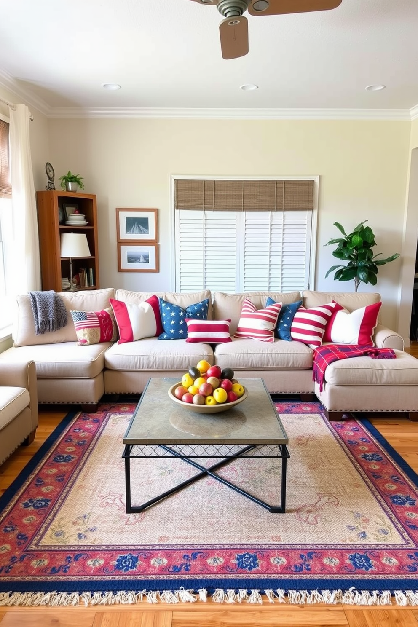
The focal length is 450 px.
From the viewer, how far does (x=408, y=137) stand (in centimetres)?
532

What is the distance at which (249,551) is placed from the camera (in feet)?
6.98

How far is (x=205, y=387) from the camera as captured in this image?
2.56 metres

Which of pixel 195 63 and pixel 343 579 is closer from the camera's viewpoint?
pixel 343 579

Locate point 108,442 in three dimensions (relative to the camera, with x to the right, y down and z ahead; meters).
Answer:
(-0.72, 0.93, 3.22)

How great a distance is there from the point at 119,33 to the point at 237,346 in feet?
8.38

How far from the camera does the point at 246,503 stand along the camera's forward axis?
2496 millimetres

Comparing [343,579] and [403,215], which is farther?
[403,215]

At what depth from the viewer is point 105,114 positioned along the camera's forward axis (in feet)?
17.2

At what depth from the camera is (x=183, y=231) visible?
18.0ft

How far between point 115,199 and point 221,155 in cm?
138

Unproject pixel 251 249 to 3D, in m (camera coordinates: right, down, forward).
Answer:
(0.52, -0.79, 5.52)

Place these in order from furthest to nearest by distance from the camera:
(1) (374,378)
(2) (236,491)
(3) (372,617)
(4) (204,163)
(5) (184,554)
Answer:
(4) (204,163), (1) (374,378), (2) (236,491), (5) (184,554), (3) (372,617)

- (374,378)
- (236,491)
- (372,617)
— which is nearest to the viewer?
(372,617)

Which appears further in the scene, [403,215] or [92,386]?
[403,215]

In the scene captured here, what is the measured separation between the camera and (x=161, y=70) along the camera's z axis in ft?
12.8

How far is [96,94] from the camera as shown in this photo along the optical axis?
182 inches

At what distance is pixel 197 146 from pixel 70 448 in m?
3.75

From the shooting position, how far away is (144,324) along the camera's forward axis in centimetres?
414

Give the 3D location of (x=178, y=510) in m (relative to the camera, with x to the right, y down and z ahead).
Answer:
(-0.17, 1.07, 2.43)

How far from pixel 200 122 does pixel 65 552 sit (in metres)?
4.65

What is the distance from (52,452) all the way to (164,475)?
0.86m

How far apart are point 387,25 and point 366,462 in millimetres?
2922
